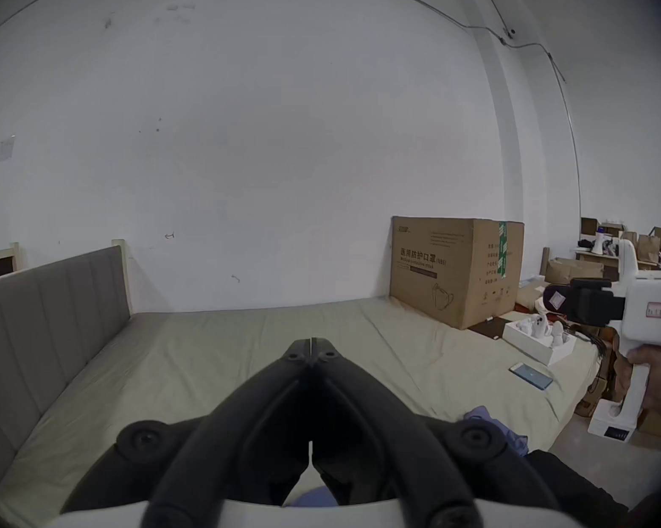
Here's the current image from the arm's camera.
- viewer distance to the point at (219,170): 102.8 centimeters.
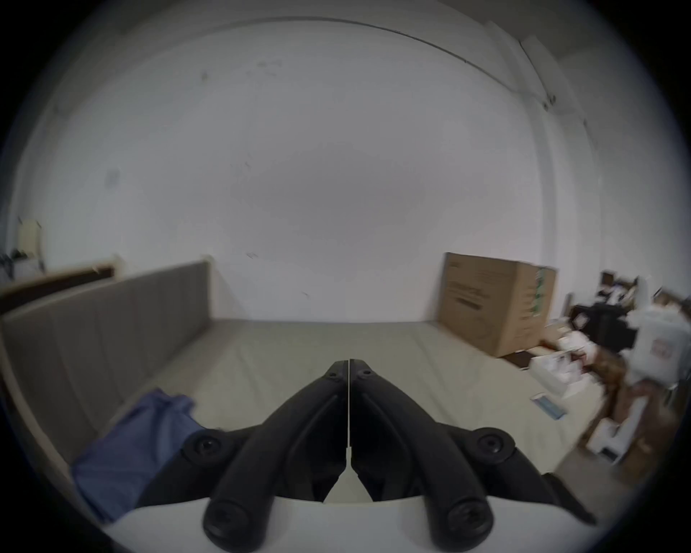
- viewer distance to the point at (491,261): 90.3 centimeters.
